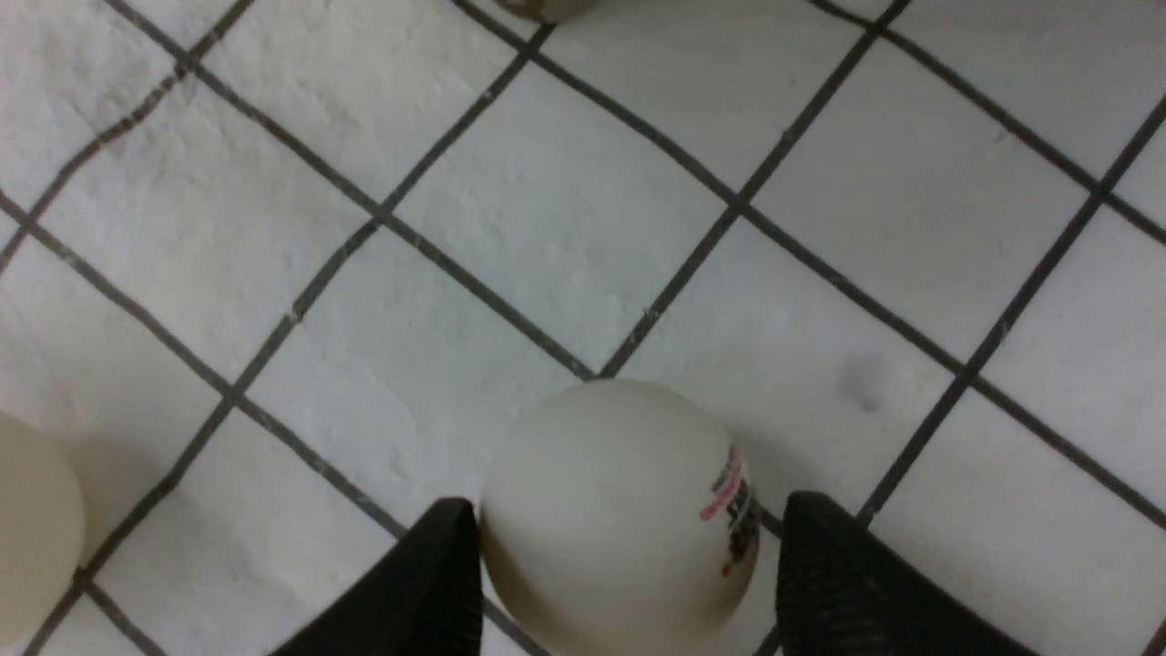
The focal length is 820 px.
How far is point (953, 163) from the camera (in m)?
0.144
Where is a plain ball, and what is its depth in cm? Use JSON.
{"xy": [617, 497], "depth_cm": 10.9}
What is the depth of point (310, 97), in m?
0.150
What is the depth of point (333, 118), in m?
0.149
